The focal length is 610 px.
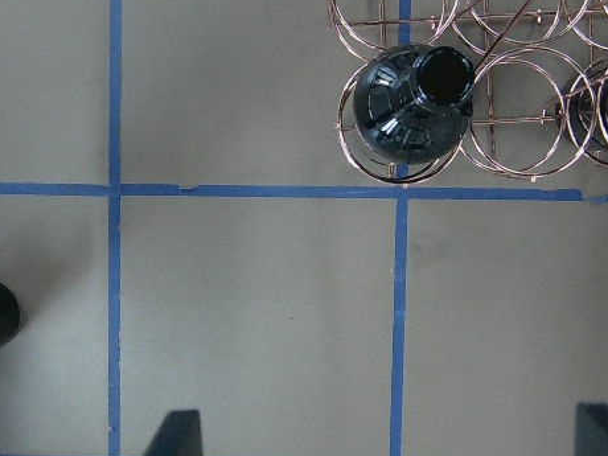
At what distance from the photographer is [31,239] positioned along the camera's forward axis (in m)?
0.535

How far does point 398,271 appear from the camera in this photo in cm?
51.8

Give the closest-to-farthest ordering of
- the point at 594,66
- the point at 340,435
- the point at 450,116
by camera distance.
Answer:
1. the point at 450,116
2. the point at 594,66
3. the point at 340,435

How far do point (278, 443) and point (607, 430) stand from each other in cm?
44.5

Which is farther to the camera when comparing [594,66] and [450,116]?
[594,66]

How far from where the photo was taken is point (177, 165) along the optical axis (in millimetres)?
520

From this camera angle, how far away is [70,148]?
0.524m

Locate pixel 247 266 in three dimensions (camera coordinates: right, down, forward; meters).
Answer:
(-0.047, 0.032, 0.526)

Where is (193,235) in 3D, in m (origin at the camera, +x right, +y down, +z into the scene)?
(-0.093, 0.006, 0.526)

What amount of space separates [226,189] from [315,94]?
0.359 feet

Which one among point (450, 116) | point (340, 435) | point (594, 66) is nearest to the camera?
point (450, 116)

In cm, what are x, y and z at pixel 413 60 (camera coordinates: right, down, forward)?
(6.0, -9.3, 33.1)

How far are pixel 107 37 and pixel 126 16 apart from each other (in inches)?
0.92

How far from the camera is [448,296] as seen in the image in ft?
1.699

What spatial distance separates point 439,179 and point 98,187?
28.8cm

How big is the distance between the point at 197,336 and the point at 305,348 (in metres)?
0.093

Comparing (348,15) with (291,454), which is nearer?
(348,15)

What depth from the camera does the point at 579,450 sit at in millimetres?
142

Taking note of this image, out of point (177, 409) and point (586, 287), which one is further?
point (177, 409)

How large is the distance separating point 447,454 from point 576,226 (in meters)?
0.225

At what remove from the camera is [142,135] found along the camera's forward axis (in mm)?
519

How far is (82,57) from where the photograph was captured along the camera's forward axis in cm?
51.4

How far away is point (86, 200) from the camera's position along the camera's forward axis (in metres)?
0.528
